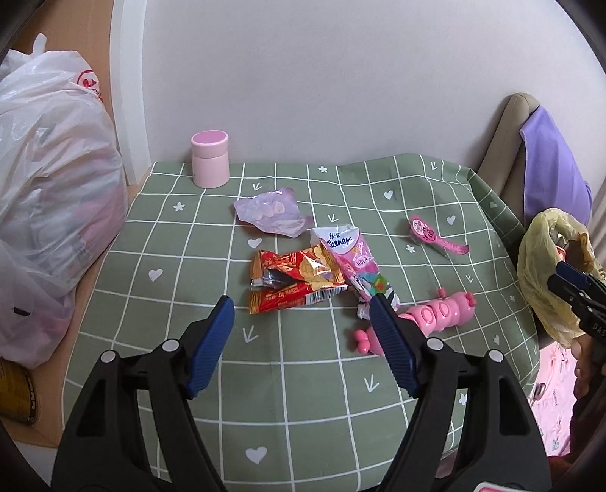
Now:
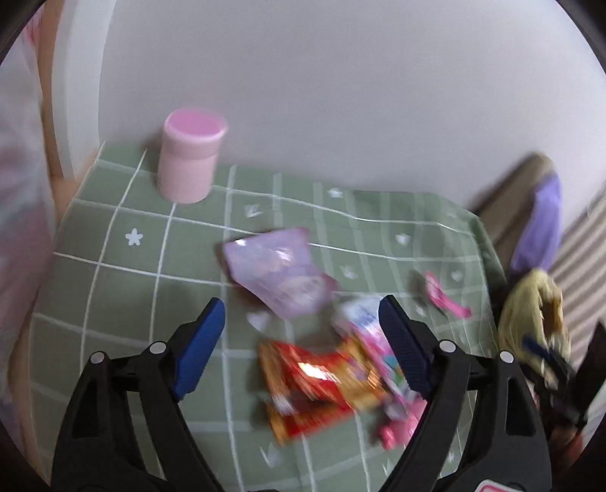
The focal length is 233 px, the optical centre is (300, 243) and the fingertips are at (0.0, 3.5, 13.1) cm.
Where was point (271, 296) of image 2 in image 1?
[265, 227]
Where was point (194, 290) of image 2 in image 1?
[214, 229]
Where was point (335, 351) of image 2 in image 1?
[303, 252]
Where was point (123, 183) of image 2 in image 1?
[170, 183]
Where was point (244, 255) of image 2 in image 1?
[247, 206]
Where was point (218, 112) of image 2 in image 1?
[226, 128]
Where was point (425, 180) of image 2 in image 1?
[404, 145]
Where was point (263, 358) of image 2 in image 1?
[253, 262]
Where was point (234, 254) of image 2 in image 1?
[240, 206]
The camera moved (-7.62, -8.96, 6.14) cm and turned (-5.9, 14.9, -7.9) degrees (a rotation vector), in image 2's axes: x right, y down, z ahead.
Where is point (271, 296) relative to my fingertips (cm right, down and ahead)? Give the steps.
Match in image 1: (265, 227)
Lens distortion: small
With the camera's turn undone = (265, 227) rotated by (5.9, -14.9, 7.9) degrees = (203, 191)
Parallax in y = 191 - 296 = -105 px
Pixels from centre = 191 - 243 = -52 px
Depth = (focal length * move down - pixels from centre * move ahead) / parallax = (233 * (-8.96) - (-52) * 6.14) / (-105) = (-2087.68 - (-319.28)) / (-105) = -1768.4 / (-105) = 16.8 cm
Right of the camera = (x - centre x) * depth / focal length = (271 - 300) * 16.8 / 233 = -2.1 cm
Down from the camera = (y - centre y) * depth / focal length = (296 - 243) * 16.8 / 233 = 3.8 cm
From the fingertips = (right, down, depth) - fingertips = (-2.1, 3.8, 16.8) - (0.0, 3.5, 13.1) = (-2.1, 0.3, 3.7) cm
Between the fingers? no
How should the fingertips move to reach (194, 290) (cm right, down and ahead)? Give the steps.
Match in image 1: (214, 229)
Lens distortion: small
With the camera's turn undone = (214, 229) rotated by (5.9, -14.9, 7.9) degrees = (139, 182)
Parallax in y = 182 - 290 = -108 px
Pixels from centre = 182 - 243 = -61 px
Depth = (focal length * move down - pixels from centre * move ahead) / parallax = (233 * (-8.96) - (-61) * 6.14) / (-108) = (-2087.68 - (-374.54)) / (-108) = -1713.14 / (-108) = 15.9 cm
Right of the camera: about -7.9 cm
Down from the camera: about 3.6 cm
From the fingertips = (right, down, depth) - fingertips = (-7.9, 3.6, 15.9) - (0.0, 3.5, 13.1) = (-7.9, 0.1, 2.8) cm
Between the fingers? no
